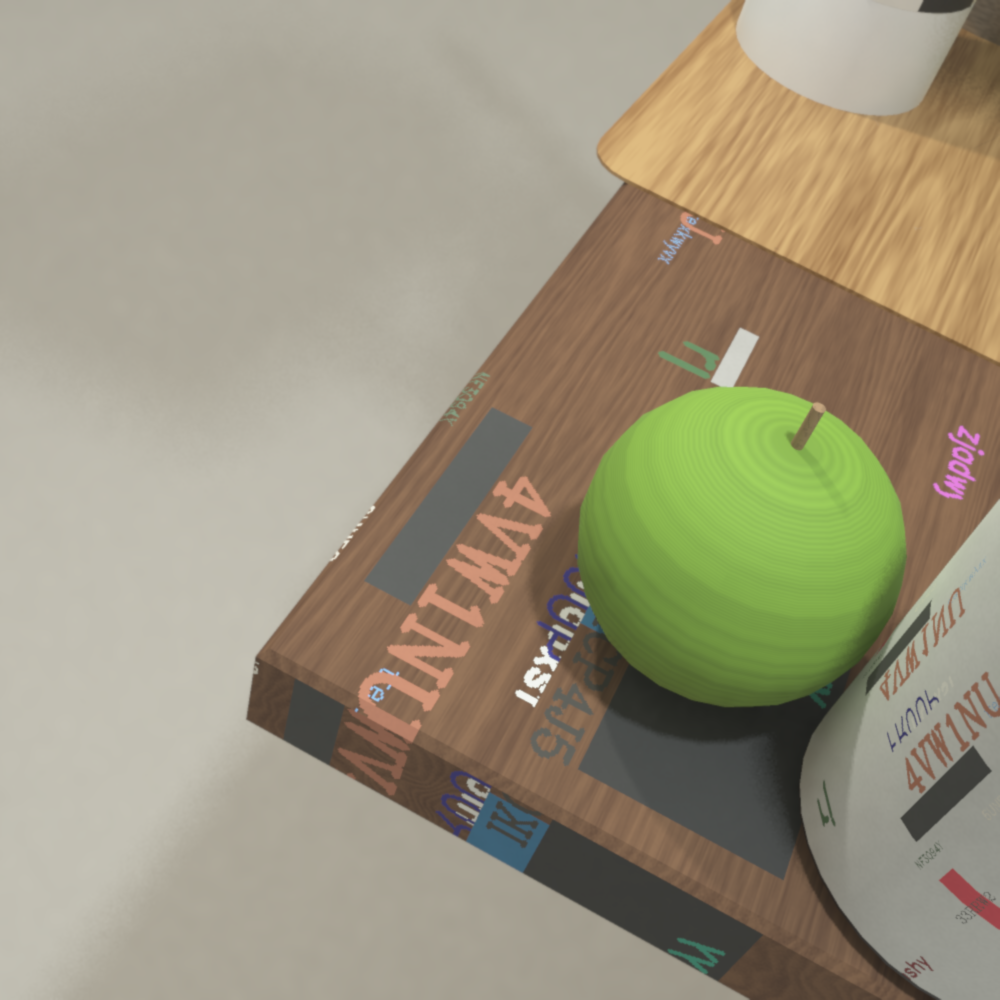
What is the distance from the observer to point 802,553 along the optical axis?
0.735ft

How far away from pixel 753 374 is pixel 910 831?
157 millimetres

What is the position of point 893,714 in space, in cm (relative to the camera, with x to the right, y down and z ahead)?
(6.9, 3.7, 21.8)

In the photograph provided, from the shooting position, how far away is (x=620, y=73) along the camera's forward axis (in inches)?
72.89

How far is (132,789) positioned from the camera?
0.958 meters

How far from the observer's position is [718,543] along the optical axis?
225 mm

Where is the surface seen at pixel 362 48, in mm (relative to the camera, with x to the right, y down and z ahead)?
(-191, -626, 1732)

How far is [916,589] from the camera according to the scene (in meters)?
0.303

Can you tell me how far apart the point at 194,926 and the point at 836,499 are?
792 millimetres

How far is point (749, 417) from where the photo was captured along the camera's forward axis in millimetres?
238

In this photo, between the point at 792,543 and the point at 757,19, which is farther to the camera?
the point at 757,19

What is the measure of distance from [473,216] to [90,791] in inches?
34.05

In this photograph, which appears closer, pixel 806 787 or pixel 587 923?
pixel 806 787

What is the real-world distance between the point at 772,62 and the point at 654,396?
190mm

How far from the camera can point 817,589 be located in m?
0.225

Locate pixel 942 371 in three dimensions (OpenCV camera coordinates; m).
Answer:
(0.129, -0.037, 0.363)

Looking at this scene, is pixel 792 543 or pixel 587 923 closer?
pixel 792 543

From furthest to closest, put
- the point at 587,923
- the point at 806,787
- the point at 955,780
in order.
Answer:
1. the point at 587,923
2. the point at 806,787
3. the point at 955,780

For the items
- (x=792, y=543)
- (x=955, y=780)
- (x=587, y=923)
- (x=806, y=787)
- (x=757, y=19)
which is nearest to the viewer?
(x=955, y=780)

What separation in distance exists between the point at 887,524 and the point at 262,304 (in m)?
1.180

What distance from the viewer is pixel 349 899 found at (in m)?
0.941

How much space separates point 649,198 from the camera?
1.269ft
